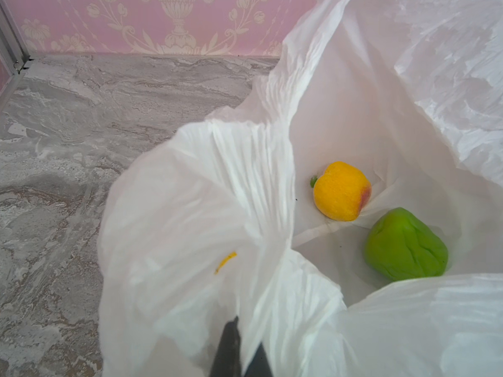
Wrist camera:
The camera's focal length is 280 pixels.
The remaining forward travel before the fingers are even with the peach is 22.6 centimeters.
The remaining forward travel before the fingers are even with the lumpy green fruit is 15.4 centimeters.
Lining my fingers up with the peach takes a sideways move of 12.3 centimeters right.
To center on the lumpy green fruit, the arm must translate right.
